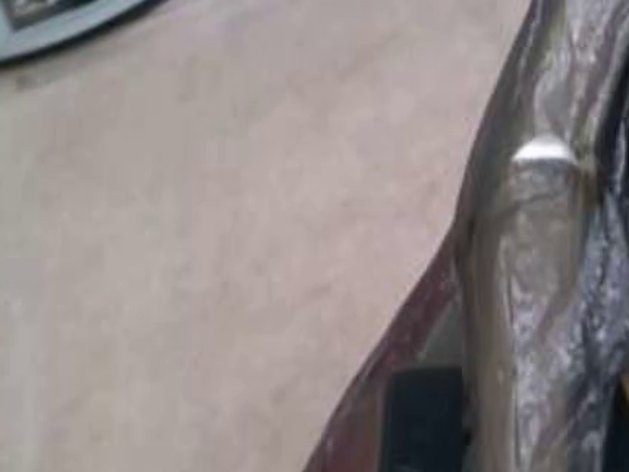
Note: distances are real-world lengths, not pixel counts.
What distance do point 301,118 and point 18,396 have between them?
46.2cm

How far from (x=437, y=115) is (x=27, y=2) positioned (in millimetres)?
733

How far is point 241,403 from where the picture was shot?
75.3cm

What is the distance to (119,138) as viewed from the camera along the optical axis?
1.141m

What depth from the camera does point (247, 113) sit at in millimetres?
1102

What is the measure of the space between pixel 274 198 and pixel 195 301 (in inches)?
6.11

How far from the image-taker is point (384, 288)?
0.800m

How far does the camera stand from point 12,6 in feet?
4.294

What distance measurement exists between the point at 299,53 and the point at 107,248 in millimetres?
392

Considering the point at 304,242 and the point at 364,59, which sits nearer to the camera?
the point at 304,242

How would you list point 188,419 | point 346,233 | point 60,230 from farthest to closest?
point 60,230 > point 346,233 > point 188,419

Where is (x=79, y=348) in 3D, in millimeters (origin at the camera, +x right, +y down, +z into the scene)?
(-266, 100, 872)

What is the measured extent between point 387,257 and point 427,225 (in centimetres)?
6.2

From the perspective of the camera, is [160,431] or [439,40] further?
[439,40]

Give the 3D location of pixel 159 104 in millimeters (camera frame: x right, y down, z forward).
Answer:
(-233, -149, 1177)

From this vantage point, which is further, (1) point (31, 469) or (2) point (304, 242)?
(2) point (304, 242)

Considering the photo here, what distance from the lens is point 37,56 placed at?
4.522 ft

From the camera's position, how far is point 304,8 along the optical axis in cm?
127.8

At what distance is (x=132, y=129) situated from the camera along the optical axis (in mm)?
1150

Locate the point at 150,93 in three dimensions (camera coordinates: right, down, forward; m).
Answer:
(-0.253, -0.167, 1.209)

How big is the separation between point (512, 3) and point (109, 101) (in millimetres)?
652

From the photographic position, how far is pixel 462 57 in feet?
3.526

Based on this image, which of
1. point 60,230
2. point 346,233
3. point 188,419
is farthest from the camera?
point 60,230
